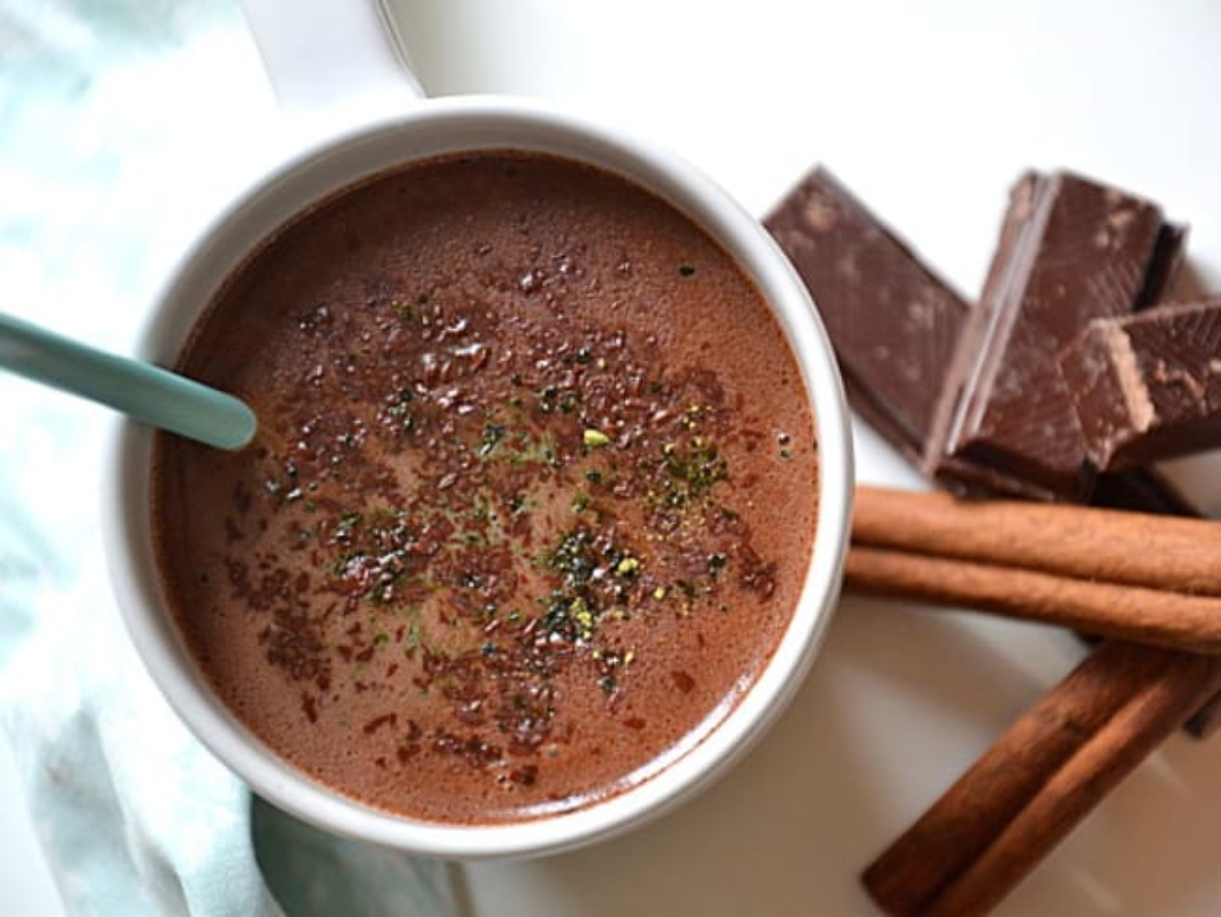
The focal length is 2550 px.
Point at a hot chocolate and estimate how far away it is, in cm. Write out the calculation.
Pixel: (491, 491)
Edges: (333, 784), (643, 192)
Apparent size = sqrt((643 - 333)^2 + (784 - 192)^2) = 668 px
Actual size: about 8.5 cm
Depth = focal length * actual size / apparent size = 2550 * 8.5 / 668 = 32.4 cm
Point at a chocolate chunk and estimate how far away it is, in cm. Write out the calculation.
Pixel: (1034, 324)
Edges: (977, 485), (1105, 188)
Apparent size = sqrt((1105 - 977)^2 + (485 - 188)^2) = 323 px
Actual size: about 4.5 cm
Depth = focal length * actual size / apparent size = 2550 * 4.5 / 323 = 35.5 cm
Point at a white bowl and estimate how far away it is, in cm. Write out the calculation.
Pixel: (329, 177)
Edges: (397, 842), (555, 109)
Apparent size = sqrt((555 - 397)^2 + (842 - 109)^2) = 750 px
Actual size: about 9.3 cm
Depth = focal length * actual size / apparent size = 2550 * 9.3 / 750 = 31.6 cm
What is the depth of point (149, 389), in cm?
30.6
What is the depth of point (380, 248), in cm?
32.9
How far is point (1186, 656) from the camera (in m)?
0.353
